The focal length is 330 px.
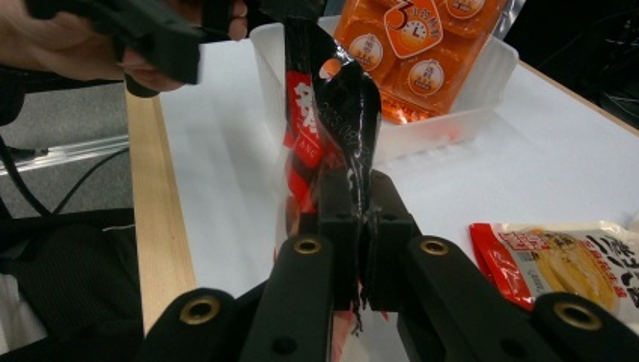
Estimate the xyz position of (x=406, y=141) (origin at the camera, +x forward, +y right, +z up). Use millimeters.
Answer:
(311, 83, 37)

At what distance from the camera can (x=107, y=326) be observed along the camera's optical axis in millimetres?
244

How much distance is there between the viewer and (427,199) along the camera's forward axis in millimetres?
301

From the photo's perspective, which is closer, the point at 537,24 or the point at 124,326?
the point at 124,326

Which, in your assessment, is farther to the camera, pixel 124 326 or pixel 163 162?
pixel 163 162

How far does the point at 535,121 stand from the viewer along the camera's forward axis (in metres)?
0.392

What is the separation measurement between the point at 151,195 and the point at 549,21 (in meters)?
1.563

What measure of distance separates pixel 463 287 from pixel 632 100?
215.4 cm

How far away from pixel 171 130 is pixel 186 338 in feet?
1.120

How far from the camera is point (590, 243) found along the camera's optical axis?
0.256 m

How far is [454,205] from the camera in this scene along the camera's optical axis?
0.297m

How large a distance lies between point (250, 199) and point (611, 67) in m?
1.890

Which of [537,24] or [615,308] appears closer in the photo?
[615,308]

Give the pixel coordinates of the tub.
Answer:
(454, 113)

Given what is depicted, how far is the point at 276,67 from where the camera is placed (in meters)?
0.355

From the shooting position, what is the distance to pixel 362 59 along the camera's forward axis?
34.4 cm

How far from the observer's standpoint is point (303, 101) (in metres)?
0.107

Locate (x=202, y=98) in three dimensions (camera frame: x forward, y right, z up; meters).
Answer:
(0.393, -0.139, 0.098)
